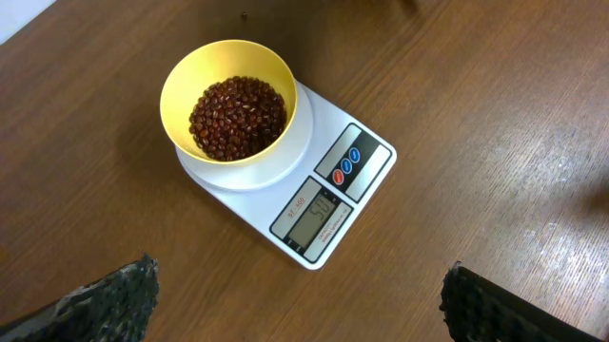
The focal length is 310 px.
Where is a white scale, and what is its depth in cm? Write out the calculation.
Location: (299, 194)
Edge pixels: (241, 217), (328, 102)
Apparent span = √((328 - 241)² + (217 - 102)²) = 144 px
Actual span ≈ 15.2 cm
Distance from the camera = focal length × actual span / apparent span = 310 × 15.2 / 144 = 32.7 cm
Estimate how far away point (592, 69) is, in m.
0.369
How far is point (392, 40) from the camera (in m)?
0.384
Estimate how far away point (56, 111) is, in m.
0.364
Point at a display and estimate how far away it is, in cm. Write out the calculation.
Location: (322, 207)
Edge pixels: (296, 242), (328, 198)
Apparent span = √((328 - 296)² + (242 - 198)²) = 54 px
Actual span ≈ 5.3 cm
Distance from the camera = focal length × actual span / apparent span = 310 × 5.3 / 54 = 30.4 cm
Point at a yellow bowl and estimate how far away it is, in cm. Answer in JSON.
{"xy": [229, 58], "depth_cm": 29.8}
